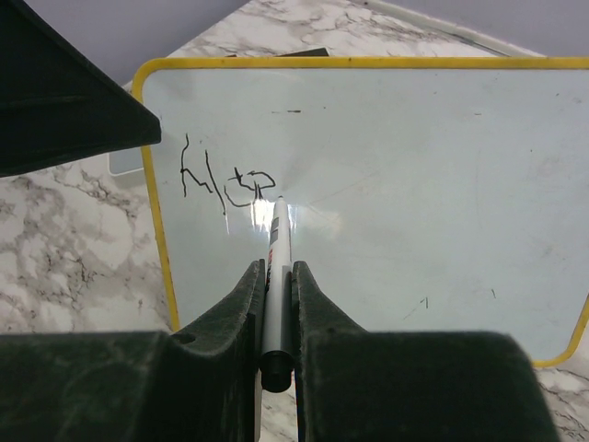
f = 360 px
distance from camera to pixel (250,392)?
(A) 15.2 cm
(B) 4.8 cm
(C) 8.6 cm
(D) 2.7 cm
C
distance from camera to pixel (429,328)?
(A) 25.8 cm
(B) 44.1 cm
(C) 15.1 cm
A
distance from camera to pixel (54,32)?
(A) 8.4 cm
(B) 13.0 cm
(C) 20.1 cm
B
distance from camera to pixel (556,303)?
(A) 52.8 cm
(B) 24.4 cm
(C) 114.5 cm
(D) 11.2 cm
B
